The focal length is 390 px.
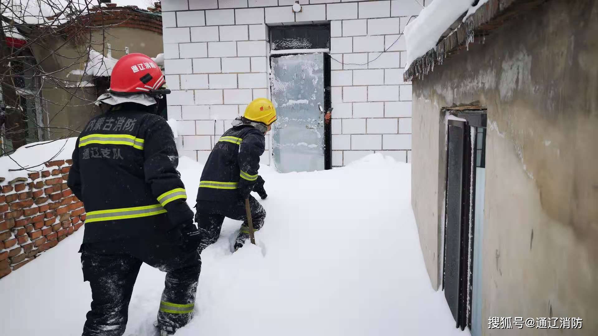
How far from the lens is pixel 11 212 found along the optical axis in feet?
10.5

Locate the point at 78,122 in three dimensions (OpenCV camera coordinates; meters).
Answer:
(-5.69, -1.18, 10.08)

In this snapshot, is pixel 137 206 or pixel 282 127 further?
pixel 282 127

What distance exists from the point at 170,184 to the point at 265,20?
4793 mm

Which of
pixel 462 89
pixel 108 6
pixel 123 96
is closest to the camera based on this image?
pixel 462 89

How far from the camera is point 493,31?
52.8 inches

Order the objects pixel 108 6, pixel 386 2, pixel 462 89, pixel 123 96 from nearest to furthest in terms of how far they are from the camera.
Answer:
1. pixel 462 89
2. pixel 123 96
3. pixel 386 2
4. pixel 108 6

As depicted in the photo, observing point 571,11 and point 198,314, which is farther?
point 198,314

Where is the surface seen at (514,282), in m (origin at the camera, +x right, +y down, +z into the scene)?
(0.70, 0.38, 1.27)

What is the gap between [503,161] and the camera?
4.51 feet

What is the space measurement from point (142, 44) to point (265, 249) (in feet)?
27.5

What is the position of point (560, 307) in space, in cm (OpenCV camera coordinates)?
(65, 35, 97)

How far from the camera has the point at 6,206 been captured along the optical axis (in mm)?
3141

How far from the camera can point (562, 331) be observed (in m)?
0.95

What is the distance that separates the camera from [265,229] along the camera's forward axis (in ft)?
12.6

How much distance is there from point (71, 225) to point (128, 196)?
221cm

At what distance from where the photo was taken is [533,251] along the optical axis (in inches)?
44.3

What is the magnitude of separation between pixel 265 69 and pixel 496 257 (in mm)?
5356

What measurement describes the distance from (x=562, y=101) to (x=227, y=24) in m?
6.05

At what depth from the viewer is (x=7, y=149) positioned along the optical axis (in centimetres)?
784

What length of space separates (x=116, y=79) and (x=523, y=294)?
2.22 m

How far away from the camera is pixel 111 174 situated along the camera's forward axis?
2.15m
